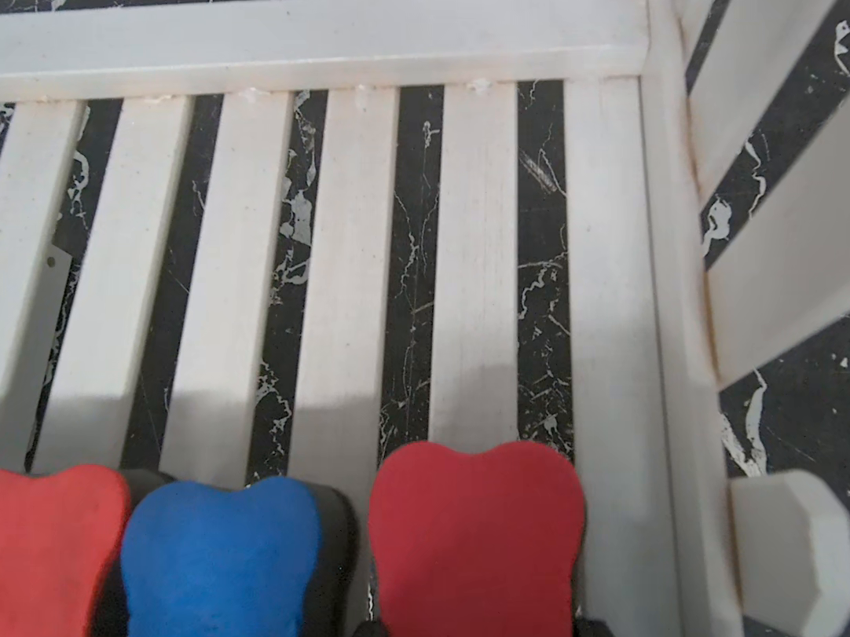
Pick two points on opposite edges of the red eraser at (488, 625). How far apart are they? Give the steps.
Real size ≈ 3.0 cm
Opposite edges: (386, 627), (572, 624)
Size in pixels = √((572 − 386)² + (627 − 624)²) = 186 px
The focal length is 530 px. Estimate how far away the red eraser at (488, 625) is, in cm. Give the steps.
Depth = focal length × real size ÷ size in pixels = 530 × 3.0 ÷ 186 = 8.5 cm
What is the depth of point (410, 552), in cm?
9.1
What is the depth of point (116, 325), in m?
0.131
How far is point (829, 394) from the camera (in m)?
0.242
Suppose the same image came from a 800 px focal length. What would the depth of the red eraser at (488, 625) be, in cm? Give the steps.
Depth = focal length × real size ÷ size in pixels = 800 × 3.0 ÷ 186 = 12.9 cm
